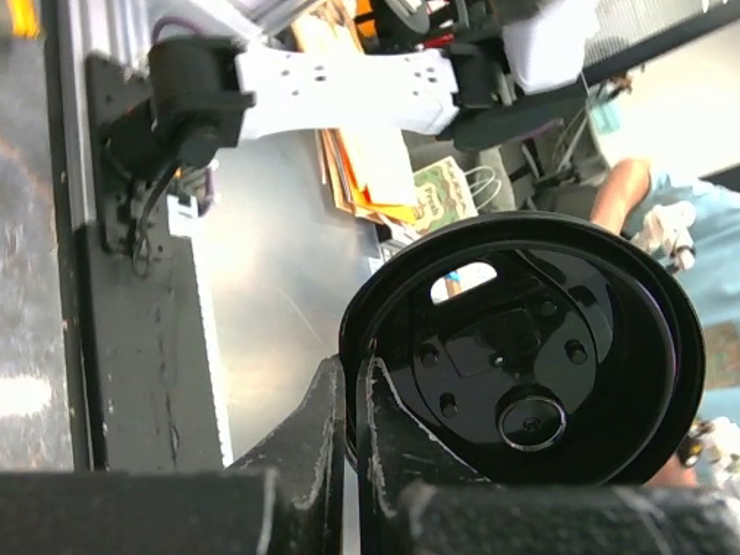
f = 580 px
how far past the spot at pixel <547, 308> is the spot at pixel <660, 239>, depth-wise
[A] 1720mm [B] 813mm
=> B
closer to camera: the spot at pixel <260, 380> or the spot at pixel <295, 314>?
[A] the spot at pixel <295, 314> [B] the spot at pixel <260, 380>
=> B
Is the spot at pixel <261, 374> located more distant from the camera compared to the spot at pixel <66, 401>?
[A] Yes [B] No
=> A
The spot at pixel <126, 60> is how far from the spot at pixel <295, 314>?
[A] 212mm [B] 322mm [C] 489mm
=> B
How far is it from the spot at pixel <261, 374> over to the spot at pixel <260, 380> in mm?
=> 7mm
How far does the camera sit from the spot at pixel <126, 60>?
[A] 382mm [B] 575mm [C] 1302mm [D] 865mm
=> B
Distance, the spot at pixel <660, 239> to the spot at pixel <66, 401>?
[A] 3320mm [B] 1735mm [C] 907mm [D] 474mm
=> C
